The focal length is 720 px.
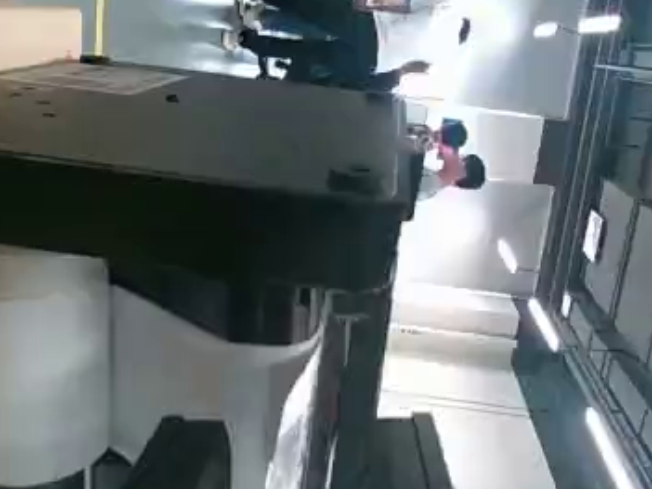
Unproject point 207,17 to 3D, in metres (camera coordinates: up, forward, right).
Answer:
(1.115, 3.509, -0.583)

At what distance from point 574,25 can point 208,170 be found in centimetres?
697.7

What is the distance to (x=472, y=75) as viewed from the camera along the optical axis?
21.414ft

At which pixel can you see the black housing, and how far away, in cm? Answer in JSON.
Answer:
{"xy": [119, 157], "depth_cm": 16.2}

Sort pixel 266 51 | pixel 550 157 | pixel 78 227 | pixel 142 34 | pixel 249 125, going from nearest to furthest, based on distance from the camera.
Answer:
pixel 78 227
pixel 249 125
pixel 142 34
pixel 266 51
pixel 550 157

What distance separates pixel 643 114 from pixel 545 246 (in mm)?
1475

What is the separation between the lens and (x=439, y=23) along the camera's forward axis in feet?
13.29

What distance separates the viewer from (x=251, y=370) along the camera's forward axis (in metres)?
0.17

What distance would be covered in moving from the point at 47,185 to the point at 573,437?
652.9 centimetres

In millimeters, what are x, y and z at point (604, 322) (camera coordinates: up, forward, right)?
(-696, 6372, 2492)

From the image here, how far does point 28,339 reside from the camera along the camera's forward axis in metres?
0.19

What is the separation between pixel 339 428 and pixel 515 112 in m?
6.70

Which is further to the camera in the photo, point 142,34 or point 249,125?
point 142,34

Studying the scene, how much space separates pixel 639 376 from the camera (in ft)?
18.44

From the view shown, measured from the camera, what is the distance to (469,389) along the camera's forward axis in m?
6.62

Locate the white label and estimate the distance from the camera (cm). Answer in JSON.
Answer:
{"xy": [298, 411], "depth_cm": 18.1}

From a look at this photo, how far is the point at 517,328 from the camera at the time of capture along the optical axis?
22.435 ft

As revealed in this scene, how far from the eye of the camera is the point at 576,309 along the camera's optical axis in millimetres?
6648

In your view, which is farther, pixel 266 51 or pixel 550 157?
pixel 550 157
